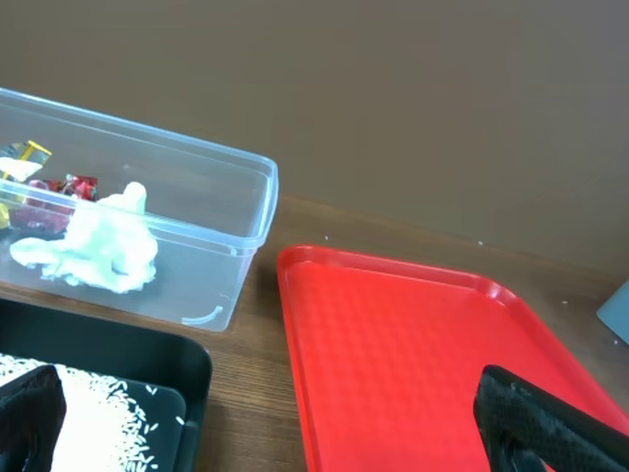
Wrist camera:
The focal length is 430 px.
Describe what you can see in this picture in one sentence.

On a brown wooden table are a clear plastic container holding a lumpy white object and some shiny wrapped items, a black tray with many small white rice-like grains, and an empty red tray, with black gripper fingers at the lower edges.

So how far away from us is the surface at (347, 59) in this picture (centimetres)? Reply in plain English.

Its depth is about 54.3 centimeters.

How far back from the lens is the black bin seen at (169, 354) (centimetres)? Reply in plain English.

26.9 centimeters or so.

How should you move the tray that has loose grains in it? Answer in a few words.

Keep it level and move slowly.

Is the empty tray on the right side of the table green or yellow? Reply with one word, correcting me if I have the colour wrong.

Red

